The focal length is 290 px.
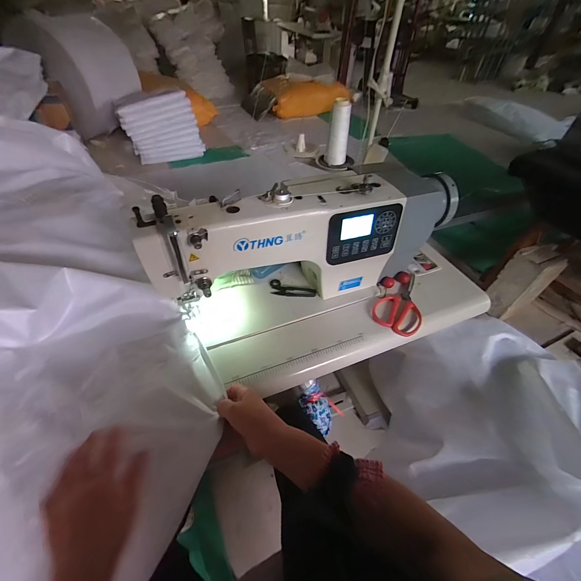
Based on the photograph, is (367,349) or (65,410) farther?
(367,349)

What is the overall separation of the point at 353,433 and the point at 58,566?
3.611ft

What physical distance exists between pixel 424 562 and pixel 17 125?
176.6cm

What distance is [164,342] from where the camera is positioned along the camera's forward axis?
20.64 inches

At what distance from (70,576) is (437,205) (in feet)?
2.49

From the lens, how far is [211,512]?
95.9 cm

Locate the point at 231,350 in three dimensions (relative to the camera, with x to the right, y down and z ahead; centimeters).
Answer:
(-10.8, 11.0, 53.0)

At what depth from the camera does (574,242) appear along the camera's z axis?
1.31m

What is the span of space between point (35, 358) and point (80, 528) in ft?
0.99

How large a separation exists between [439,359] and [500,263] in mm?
1040

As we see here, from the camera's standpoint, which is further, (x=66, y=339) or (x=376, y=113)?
(x=376, y=113)

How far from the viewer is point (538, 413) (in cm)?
64.5

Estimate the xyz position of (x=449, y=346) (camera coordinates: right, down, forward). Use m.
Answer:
(0.448, 0.159, 0.817)

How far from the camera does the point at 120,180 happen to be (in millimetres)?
1570

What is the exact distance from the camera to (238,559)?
0.90 m

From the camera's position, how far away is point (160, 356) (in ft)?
1.64

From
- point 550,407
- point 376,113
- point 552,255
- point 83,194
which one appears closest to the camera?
point 550,407

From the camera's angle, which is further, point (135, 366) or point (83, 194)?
point (83, 194)

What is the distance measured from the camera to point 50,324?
508mm

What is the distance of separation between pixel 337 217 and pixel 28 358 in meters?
0.56

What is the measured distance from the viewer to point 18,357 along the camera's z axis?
47.2cm

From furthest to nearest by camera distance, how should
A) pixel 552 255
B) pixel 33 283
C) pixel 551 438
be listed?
pixel 552 255
pixel 551 438
pixel 33 283

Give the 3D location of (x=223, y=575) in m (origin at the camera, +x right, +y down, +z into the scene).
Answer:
(-0.205, 0.880, 0.893)
